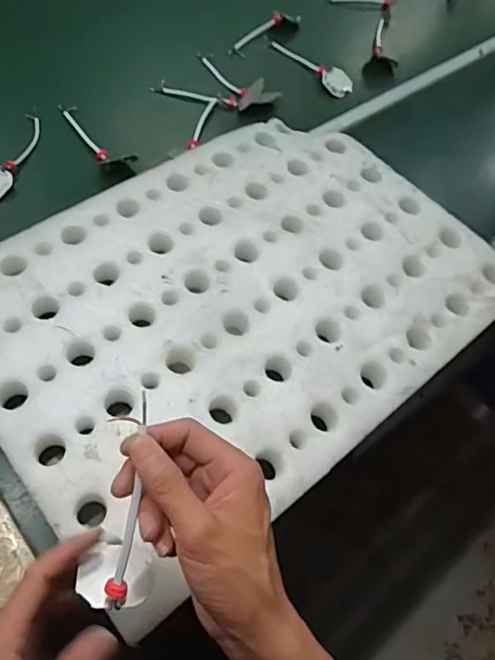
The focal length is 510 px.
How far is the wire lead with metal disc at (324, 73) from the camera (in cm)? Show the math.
Endpoints: (275, 41), (344, 97)
True size ≈ 14.1 cm
Size in pixels = sqrt((344 - 275)^2 + (97 - 41)^2) = 89 px
Depth = focal length * true size / size in pixels = 510 * 14.1 / 89 = 80.8 cm
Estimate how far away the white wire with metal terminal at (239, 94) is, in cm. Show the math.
Endpoints: (202, 64), (281, 94)
True size ≈ 12.6 cm
Size in pixels = sqrt((281 - 202)^2 + (94 - 64)^2) = 85 px
Depth = focal length * true size / size in pixels = 510 * 12.6 / 85 = 75.6 cm
